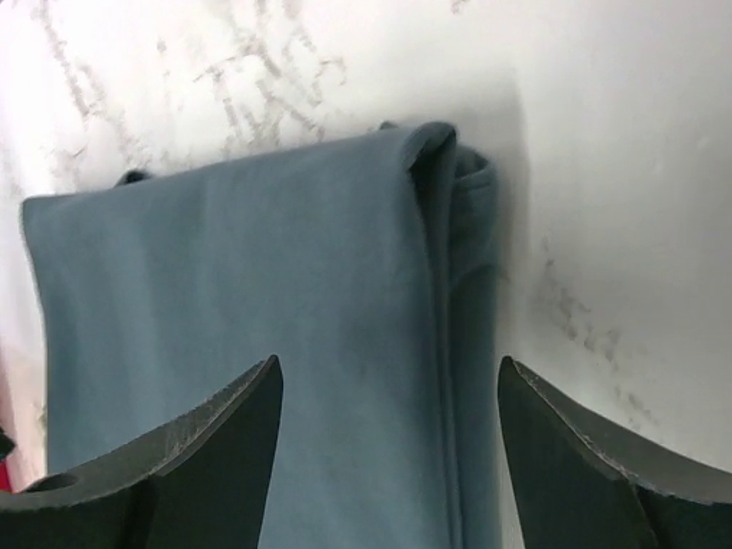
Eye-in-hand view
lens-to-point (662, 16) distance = 13.5 cm
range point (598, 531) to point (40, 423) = 38.4 cm
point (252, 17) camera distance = 22.6 cm
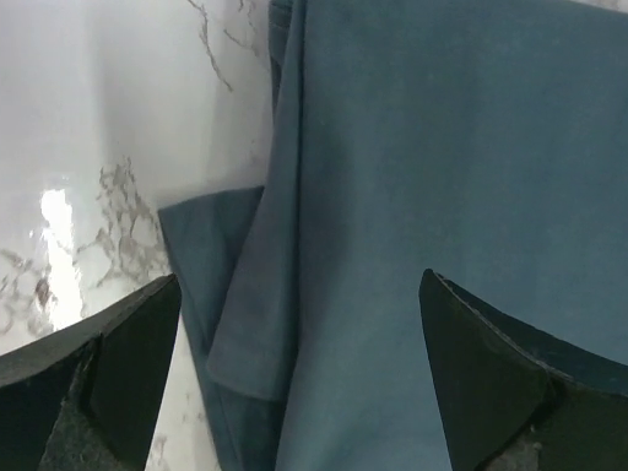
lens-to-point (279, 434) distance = 19.6 cm
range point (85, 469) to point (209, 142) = 12.0 cm
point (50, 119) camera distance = 16.1 cm
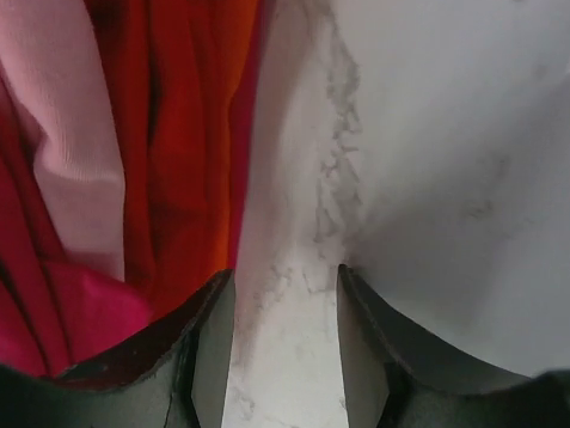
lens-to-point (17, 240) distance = 12.0 cm
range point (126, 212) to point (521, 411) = 11.9 cm
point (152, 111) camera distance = 12.9 cm
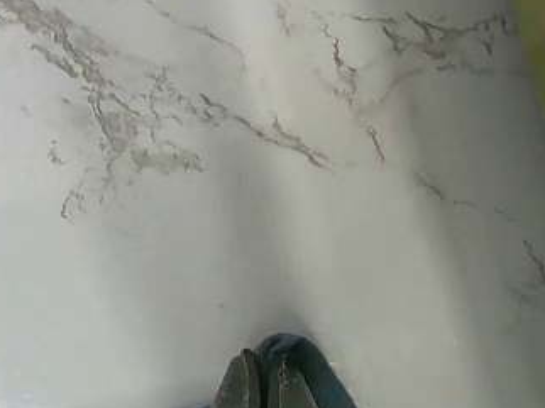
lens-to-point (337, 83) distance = 15.6 cm
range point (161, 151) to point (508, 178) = 8.1 cm
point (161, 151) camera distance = 15.2 cm
